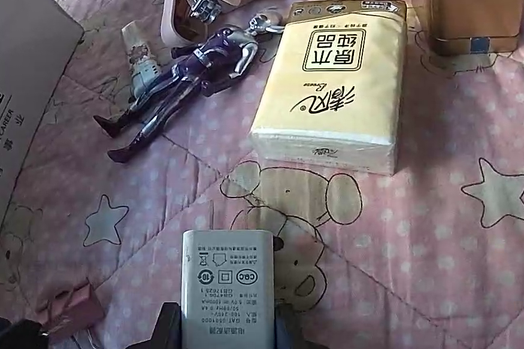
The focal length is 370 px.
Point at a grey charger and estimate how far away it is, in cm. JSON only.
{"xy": [227, 292], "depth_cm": 11.4}
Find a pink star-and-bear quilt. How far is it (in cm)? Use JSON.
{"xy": [496, 232], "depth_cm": 10.1}
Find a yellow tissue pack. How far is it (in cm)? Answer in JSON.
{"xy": [332, 88], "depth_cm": 11.9}
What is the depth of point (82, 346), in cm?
15.7
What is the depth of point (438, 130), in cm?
12.2
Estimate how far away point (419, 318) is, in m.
0.104
